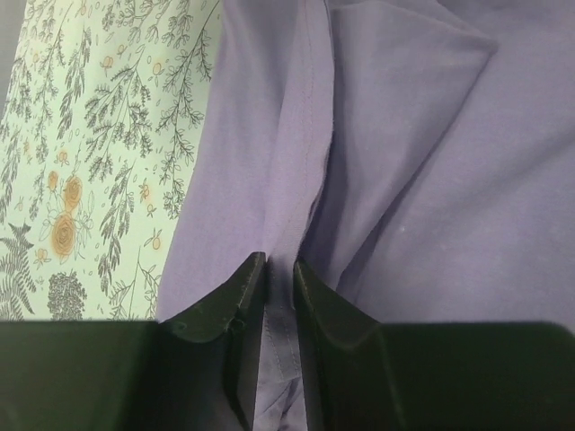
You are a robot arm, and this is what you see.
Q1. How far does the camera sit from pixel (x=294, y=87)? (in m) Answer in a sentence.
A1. Along the camera's viewing axis, pixel (x=294, y=87) is 0.173 m out.

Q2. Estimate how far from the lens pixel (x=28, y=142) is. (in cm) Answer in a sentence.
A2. The z-distance from the camera to pixel (x=28, y=142) is 36.9 cm.

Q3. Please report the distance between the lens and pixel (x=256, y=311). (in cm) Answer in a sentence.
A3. Along the camera's viewing axis, pixel (x=256, y=311) is 12.0 cm out.

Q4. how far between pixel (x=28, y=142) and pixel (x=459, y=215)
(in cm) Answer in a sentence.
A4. Going straight from pixel (x=28, y=142) to pixel (x=459, y=215) covers 41.4 cm.

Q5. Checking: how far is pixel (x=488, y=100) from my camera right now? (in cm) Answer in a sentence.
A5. In this image, the depth of pixel (x=488, y=100) is roughly 15.3 cm.

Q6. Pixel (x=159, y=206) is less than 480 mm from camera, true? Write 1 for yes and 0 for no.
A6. 1

